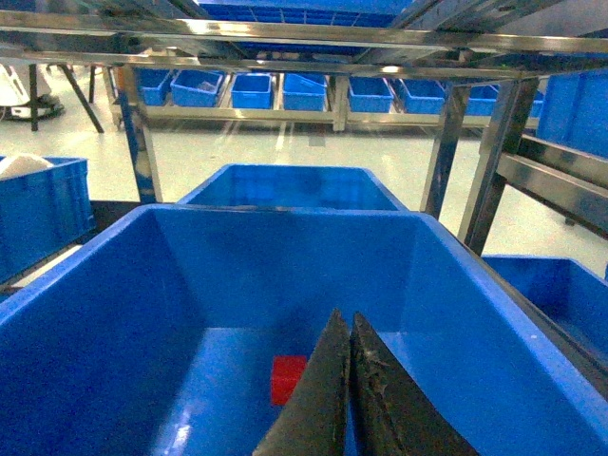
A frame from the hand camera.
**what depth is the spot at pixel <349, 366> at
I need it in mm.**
Close to 87 millimetres.

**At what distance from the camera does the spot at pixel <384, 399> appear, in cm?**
7.0 centimetres or so.

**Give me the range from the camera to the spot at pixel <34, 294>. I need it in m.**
I'd estimate 0.265 metres.

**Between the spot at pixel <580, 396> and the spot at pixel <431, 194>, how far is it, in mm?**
Looks like 723 millimetres.

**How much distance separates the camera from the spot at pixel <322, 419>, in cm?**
Its depth is about 6.5 centimetres.

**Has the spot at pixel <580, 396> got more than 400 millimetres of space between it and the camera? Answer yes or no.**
No.

